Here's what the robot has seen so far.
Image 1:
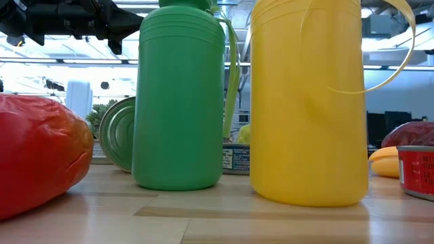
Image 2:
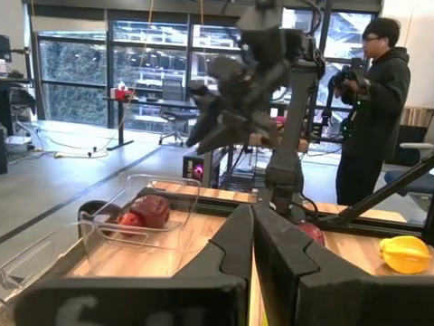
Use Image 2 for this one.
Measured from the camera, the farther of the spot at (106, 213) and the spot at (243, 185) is the spot at (243, 185).
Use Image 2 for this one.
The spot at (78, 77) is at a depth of 5.0 m.
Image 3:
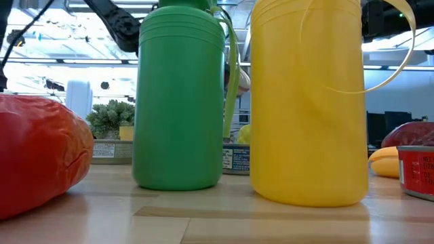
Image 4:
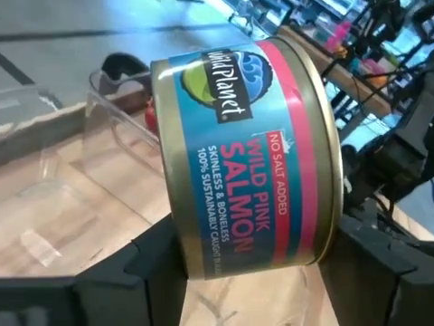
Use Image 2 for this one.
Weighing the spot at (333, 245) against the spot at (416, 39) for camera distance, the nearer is the spot at (333, 245).
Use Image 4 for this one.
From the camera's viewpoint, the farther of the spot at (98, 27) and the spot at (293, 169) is the spot at (98, 27).
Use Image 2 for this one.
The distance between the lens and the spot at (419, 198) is 2.2 m.
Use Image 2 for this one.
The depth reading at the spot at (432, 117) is 3.7 m.
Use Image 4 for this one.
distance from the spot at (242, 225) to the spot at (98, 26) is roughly 2.7 m
